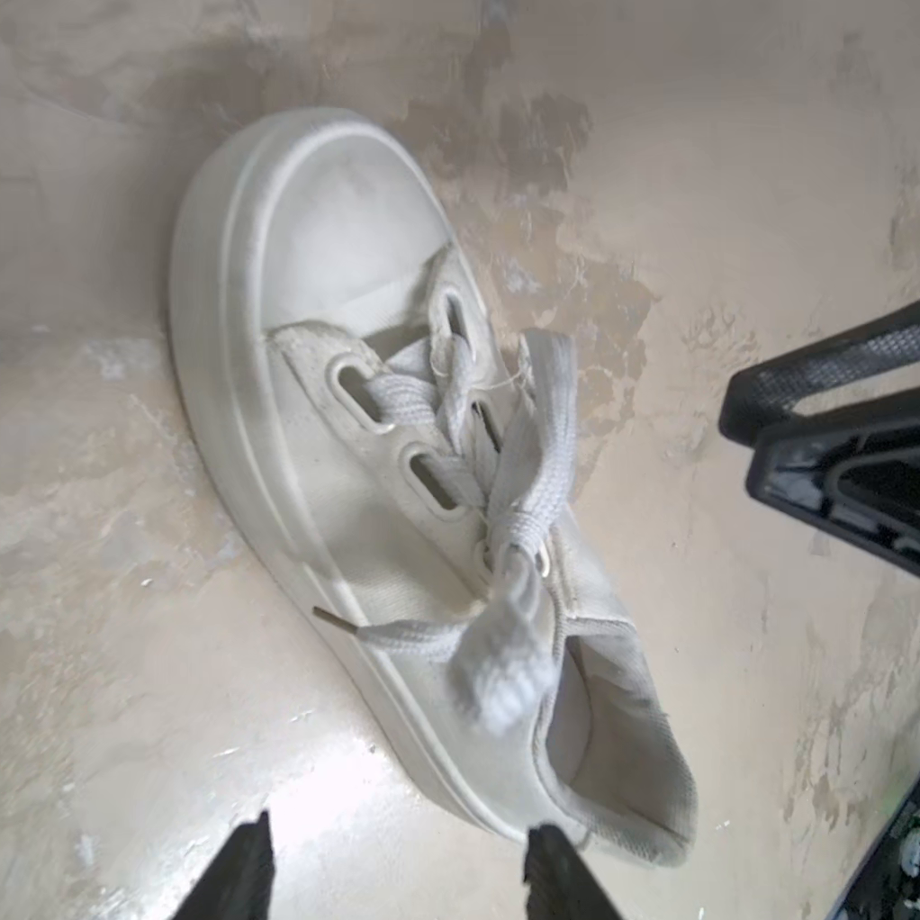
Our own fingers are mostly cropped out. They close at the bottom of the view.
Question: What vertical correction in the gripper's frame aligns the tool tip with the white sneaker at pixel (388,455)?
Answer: up: 25 mm

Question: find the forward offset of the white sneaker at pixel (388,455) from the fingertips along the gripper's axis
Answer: 98 mm

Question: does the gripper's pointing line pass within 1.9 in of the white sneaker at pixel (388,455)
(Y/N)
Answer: Y

